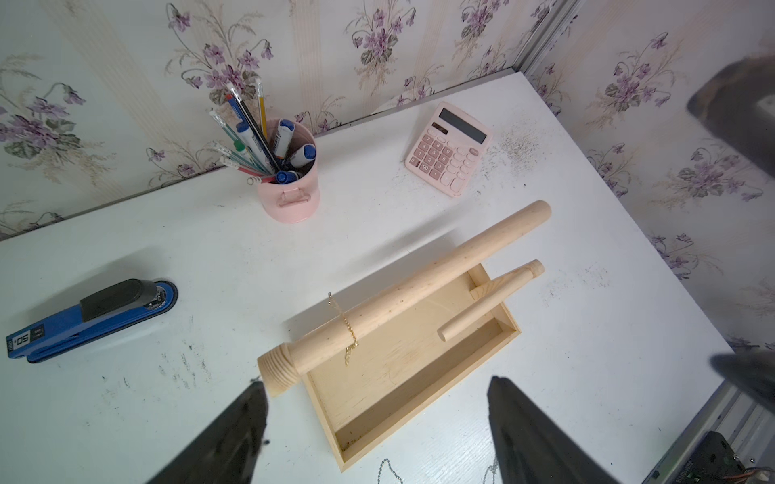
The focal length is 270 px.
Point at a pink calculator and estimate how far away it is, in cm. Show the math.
Position in the image: (450, 147)
Opposite edges: (429, 183), (470, 116)
Apparent size = √((470 - 429)² + (183 - 116)²) = 79 px
True size ≈ 15.2 cm
Distance = focal length · true size / apparent size = 270 · 15.2 / 79 = 51.9 cm
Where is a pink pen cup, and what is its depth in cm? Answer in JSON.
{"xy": [292, 200], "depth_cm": 36.5}
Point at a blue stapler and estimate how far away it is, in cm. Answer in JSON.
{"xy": [135, 299], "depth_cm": 31.2}
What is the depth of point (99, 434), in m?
0.310
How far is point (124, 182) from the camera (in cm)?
37.3
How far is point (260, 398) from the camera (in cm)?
8.7
